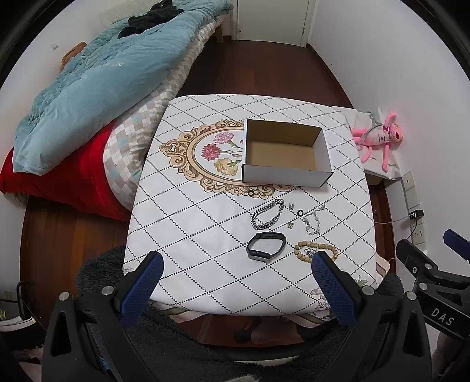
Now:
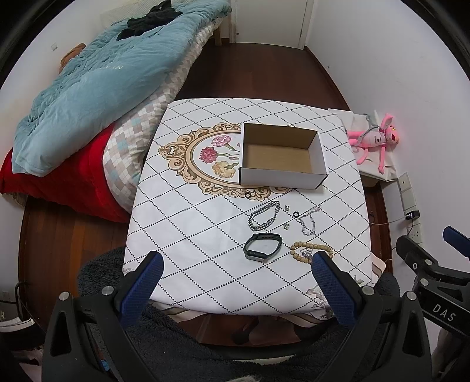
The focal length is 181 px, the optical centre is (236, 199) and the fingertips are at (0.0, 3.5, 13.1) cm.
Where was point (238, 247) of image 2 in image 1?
[241, 246]
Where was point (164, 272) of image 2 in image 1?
[164, 272]
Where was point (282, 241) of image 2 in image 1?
[286, 240]
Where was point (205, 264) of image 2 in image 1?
[206, 264]
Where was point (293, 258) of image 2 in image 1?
[297, 258]
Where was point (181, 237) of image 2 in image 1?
[182, 236]
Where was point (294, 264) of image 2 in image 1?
[298, 264]
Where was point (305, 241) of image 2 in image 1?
[309, 241]
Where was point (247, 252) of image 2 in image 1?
[250, 251]
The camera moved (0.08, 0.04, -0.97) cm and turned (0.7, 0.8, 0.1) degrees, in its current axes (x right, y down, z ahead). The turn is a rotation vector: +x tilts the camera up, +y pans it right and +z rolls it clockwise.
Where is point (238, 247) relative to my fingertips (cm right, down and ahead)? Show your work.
Match in image 1: (241, 246)
Lens distortion: small
Without the rotation = (241, 246) rotated by (-0.7, -0.8, -0.1) degrees = (239, 248)
Disparity in x = 239 − 238 = 1 px, too small to triangulate
Depth ≈ 34.5 cm
Right of the camera ≈ 0.5 cm
Down from the camera ≈ 9.3 cm
From the fingertips = (right, down, depth) − fingertips = (0.5, 9.3, 34.5) − (0.0, 3.5, 13.1) = (0.5, 5.8, 21.4) cm
Would closing now pinch that exact spot? no
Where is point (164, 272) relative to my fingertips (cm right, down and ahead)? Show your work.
Match in image 1: (164, 272)
Lens distortion: too large to triangulate
Depth ≈ 32.2 cm
Right of the camera ≈ -14.5 cm
Down from the camera ≈ 14.6 cm
From the fingertips = (right, down, depth) − fingertips = (-14.5, 14.6, 32.2) − (0.0, 3.5, 13.1) = (-14.5, 11.1, 19.1) cm
Would closing now pinch that exact spot? no
